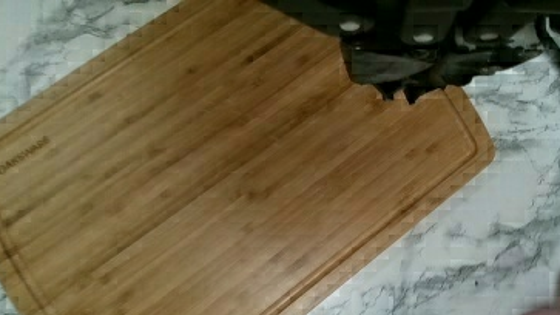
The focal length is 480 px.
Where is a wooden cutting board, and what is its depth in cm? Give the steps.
Location: (207, 176)
Endpoints: (132, 36), (311, 308)
Span in the image = √((311 − 132)² + (308 − 36)²) = 326 px
Actual span ≈ 29.3 cm
Depth = focal length × actual span ÷ span in the image = 480 × 29.3 ÷ 326 = 43.1 cm
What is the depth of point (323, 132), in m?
0.43
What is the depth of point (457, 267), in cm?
42.5
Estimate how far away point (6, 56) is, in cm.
44.4
